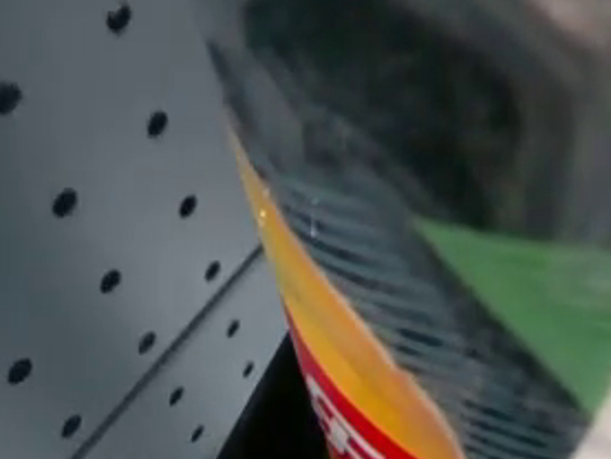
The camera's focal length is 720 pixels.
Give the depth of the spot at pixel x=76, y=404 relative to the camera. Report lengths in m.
0.168 meters
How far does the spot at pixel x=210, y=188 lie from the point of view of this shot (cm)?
17.9 centimeters
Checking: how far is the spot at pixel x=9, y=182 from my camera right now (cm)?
13.4 centimeters
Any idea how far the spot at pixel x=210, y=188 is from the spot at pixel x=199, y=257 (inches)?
0.7 inches
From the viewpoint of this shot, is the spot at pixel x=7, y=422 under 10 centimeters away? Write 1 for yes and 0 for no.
0
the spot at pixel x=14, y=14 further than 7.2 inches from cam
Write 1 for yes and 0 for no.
0
